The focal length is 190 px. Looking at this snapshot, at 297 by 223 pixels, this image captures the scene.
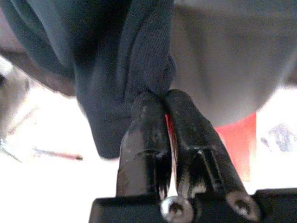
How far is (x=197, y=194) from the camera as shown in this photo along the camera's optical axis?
0.199ft

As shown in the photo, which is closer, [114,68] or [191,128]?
[191,128]

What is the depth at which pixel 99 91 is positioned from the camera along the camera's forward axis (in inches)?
4.24

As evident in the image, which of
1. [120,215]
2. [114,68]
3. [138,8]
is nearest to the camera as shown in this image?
[120,215]

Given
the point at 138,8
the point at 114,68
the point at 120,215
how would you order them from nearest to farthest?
the point at 120,215
the point at 138,8
the point at 114,68

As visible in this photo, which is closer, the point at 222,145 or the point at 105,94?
the point at 222,145

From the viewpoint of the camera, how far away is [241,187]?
2.51 inches

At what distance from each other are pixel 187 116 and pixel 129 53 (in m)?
0.042

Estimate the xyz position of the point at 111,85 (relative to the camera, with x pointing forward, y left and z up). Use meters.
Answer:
(0.102, 0.021, 0.013)

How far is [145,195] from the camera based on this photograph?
60 millimetres

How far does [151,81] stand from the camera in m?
0.088

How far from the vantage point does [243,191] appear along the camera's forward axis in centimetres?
6.3

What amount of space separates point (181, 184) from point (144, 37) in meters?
0.060

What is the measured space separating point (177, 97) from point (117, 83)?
0.037m

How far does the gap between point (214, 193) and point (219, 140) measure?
0.056ft

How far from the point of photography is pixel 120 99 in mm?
104

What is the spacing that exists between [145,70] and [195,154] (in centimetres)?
4.7

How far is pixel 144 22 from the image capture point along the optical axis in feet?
0.250

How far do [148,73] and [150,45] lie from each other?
13 mm

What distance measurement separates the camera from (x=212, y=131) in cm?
6.4

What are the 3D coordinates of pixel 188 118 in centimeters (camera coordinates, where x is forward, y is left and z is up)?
(6.6, -1.4, -0.3)

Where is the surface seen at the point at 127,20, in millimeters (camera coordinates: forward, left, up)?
(78, 9, 38)

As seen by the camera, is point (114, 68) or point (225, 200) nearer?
point (225, 200)
